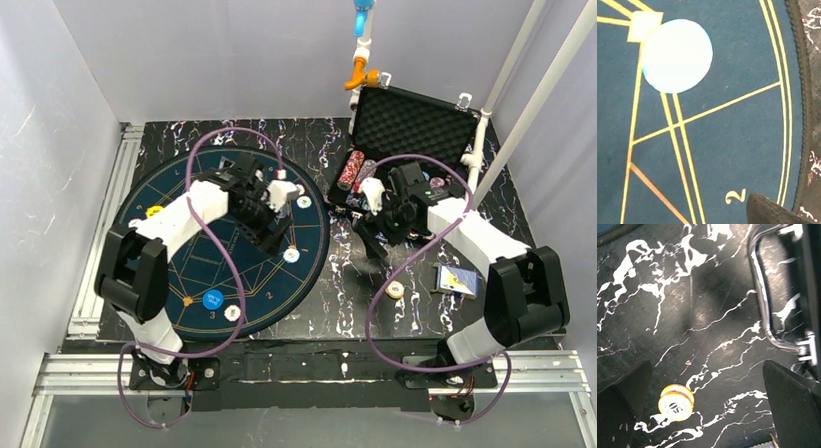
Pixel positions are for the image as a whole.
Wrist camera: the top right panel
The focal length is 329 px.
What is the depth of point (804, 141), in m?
0.249
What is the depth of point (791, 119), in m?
0.238
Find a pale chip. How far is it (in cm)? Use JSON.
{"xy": [677, 55], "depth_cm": 19.6}
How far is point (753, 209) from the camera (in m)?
0.137
